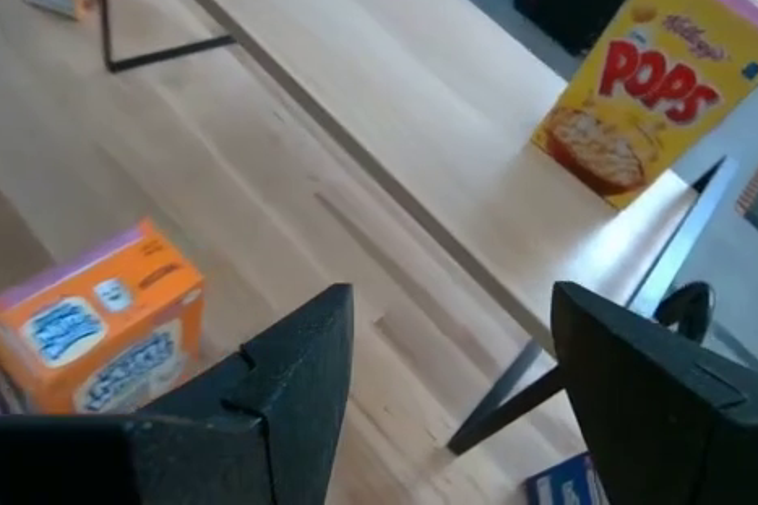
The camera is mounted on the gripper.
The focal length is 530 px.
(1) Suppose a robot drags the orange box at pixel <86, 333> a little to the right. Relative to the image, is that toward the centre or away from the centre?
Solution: Toward the centre.
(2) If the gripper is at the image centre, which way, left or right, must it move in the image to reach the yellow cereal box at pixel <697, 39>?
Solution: Right.
